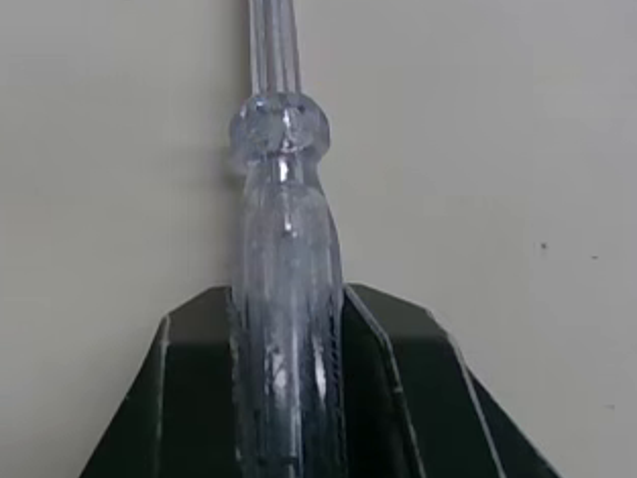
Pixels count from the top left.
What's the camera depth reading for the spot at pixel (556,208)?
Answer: 12.0 centimeters
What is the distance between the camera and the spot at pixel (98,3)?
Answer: 12.7 centimeters
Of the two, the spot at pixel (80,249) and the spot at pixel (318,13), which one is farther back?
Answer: The spot at pixel (318,13)
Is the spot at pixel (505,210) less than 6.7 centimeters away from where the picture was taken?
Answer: No
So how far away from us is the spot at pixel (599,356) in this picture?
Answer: 11.1 centimeters
